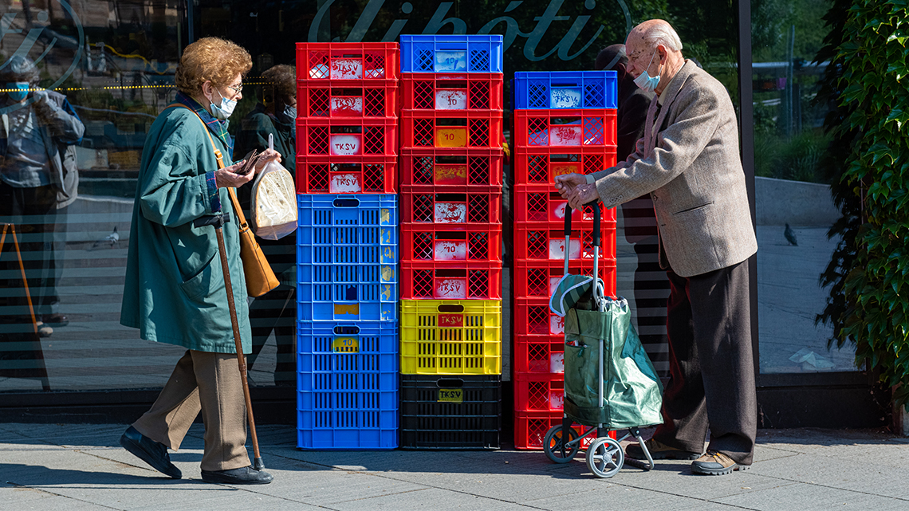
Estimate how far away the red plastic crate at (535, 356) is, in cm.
1025.0
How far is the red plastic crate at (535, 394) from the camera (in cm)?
1032.0
